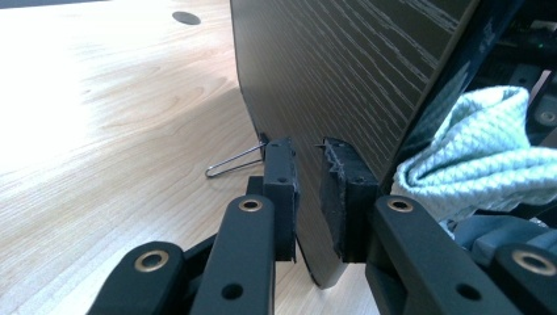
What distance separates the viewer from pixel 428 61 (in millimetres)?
81

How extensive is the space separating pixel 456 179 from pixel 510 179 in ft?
0.048

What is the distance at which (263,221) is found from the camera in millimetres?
69

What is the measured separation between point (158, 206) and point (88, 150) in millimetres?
89

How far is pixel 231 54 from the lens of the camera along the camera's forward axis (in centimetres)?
47.4

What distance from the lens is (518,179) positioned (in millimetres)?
89

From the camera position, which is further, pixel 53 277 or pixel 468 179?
pixel 53 277

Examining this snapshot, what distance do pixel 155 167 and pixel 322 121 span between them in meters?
0.186

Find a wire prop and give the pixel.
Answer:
(234, 163)

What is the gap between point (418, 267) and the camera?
53mm

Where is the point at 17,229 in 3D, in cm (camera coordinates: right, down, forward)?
(-18.9, 5.2, 20.5)

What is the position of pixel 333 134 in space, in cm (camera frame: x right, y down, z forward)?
(3.0, -1.3, 15.6)

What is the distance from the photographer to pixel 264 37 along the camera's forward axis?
0.245 meters

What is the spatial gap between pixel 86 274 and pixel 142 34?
0.360 m

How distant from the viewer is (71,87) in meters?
0.312

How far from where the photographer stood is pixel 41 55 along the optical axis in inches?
12.98

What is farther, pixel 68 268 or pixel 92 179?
pixel 92 179

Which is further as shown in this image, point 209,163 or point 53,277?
point 209,163
